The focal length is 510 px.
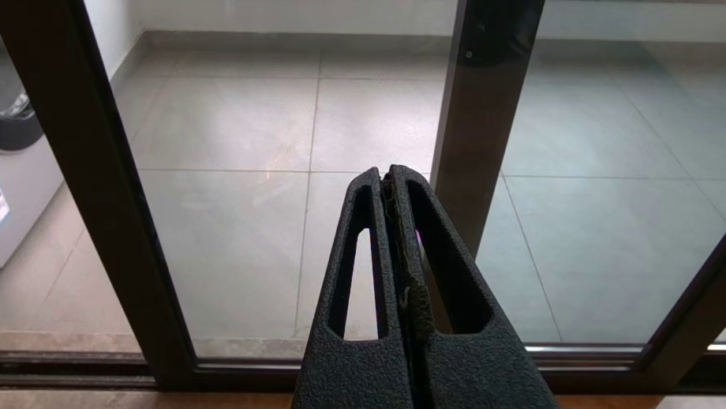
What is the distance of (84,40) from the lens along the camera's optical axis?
0.52 m

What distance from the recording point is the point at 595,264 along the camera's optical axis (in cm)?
82.2

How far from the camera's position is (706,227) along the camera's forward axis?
779 millimetres

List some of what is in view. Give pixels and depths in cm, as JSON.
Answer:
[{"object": "floor track", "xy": [76, 372], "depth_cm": 102.8}]

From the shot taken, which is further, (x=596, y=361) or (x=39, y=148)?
(x=39, y=148)

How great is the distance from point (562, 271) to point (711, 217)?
222 millimetres

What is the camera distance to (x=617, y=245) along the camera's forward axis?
79.3 cm

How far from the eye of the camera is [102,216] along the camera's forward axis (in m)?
0.68

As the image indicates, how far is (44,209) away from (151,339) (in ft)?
2.46

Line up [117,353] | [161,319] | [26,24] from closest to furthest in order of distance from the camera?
[26,24] → [161,319] → [117,353]

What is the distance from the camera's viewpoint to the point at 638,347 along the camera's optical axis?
3.342ft

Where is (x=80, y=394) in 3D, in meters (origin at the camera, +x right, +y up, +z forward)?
(-0.566, -0.379, 0.991)

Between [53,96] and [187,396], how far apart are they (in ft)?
2.25

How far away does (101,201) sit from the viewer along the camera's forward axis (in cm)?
66.2

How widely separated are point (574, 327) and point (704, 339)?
0.758 ft

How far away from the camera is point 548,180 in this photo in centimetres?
69.6

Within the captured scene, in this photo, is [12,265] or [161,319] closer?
[161,319]

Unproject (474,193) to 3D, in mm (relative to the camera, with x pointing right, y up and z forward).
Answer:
(151, 15, 710)
